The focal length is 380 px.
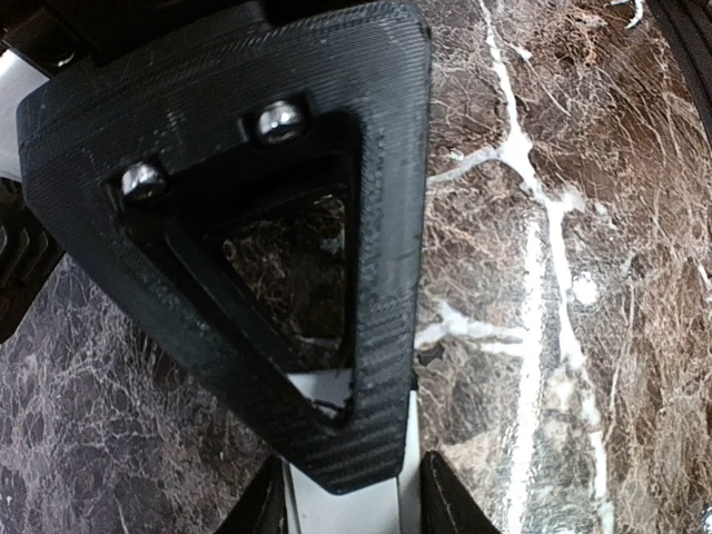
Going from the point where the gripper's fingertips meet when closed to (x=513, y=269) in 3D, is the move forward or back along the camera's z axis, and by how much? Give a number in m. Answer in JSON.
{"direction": "forward", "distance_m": 0.023}

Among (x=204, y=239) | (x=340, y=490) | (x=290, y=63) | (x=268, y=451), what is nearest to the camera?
(x=290, y=63)

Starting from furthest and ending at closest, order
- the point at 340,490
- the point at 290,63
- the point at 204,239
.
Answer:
1. the point at 204,239
2. the point at 340,490
3. the point at 290,63

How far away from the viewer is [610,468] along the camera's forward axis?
9.3cm

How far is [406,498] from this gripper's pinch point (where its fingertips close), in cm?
1.6

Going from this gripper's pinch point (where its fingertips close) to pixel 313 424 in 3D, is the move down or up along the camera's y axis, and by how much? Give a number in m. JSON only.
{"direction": "up", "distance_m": 0.028}

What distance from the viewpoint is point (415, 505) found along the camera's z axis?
0.081 meters

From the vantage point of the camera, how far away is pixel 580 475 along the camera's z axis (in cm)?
9.4

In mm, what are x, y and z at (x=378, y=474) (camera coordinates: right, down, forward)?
(6, 39, 65)

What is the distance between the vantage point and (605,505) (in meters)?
0.090

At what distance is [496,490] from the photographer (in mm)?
97

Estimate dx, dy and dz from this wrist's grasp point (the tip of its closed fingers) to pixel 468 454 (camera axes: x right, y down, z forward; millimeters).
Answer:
(34, 2, 9)

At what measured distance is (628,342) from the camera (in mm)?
104

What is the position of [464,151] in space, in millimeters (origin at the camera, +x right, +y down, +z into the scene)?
(42, -42, 128)

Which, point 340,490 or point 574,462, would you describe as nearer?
point 340,490

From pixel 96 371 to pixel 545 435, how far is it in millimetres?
158

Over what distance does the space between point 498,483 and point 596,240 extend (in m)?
0.087

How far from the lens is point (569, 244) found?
11.5 centimetres

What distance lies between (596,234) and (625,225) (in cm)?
1.5

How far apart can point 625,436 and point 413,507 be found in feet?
0.257

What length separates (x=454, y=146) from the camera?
0.423 ft

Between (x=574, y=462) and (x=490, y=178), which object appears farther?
(x=490, y=178)

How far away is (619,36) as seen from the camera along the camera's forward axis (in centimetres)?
13.9

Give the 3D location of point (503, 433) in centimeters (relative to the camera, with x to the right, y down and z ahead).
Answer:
(4.8, 5.0, 10.2)

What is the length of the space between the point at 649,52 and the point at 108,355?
0.953 ft

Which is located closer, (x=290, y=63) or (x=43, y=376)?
(x=290, y=63)

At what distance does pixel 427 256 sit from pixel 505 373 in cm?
4.4
